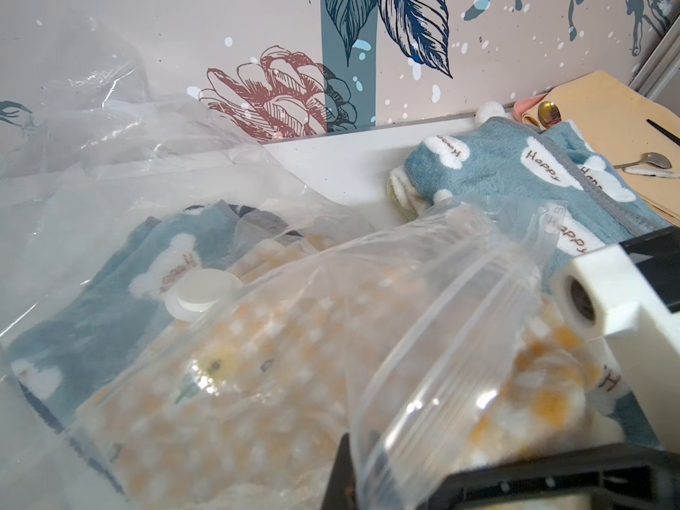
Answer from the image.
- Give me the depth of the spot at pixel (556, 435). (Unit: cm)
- Around 13.5 cm.
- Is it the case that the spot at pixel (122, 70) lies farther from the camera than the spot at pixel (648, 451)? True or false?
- True
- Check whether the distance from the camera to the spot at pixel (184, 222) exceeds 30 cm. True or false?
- True
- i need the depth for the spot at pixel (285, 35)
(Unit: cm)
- It's roughly 46.4 cm from the lens.
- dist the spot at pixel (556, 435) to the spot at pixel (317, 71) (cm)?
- It comes to 51.6 cm.
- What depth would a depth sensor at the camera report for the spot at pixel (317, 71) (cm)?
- Its depth is about 51.0 cm.
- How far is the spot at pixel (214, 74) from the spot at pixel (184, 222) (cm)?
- That's roughly 23.3 cm.
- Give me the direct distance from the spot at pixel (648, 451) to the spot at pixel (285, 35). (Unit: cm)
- Estimated: 52.9 cm.
